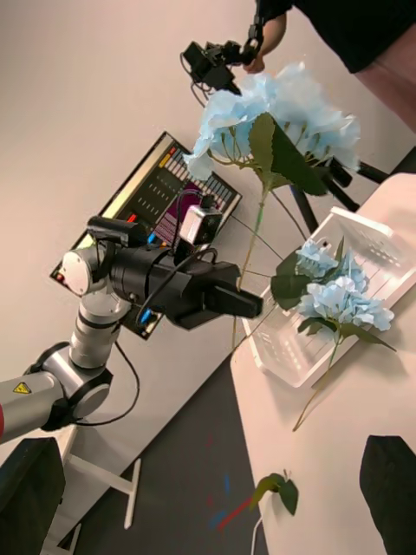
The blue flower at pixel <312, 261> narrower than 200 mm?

yes

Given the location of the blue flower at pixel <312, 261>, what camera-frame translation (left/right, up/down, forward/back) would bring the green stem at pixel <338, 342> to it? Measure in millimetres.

27 mm to the left, 159 mm up and 75 mm forward

